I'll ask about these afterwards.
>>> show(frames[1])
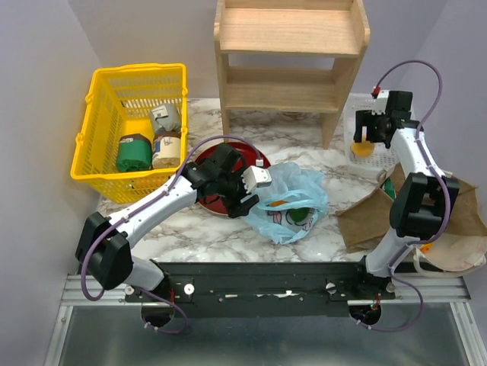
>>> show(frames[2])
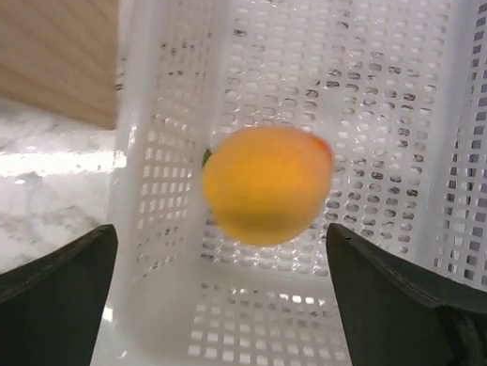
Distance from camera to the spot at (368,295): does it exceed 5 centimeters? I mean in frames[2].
Yes.

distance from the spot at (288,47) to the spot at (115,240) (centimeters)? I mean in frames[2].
21.7 centimeters.

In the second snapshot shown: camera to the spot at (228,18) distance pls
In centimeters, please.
29.3 centimeters.

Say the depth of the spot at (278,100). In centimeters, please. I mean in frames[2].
29.7 centimeters.

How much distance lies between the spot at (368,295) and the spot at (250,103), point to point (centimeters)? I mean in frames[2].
21.6 centimeters.

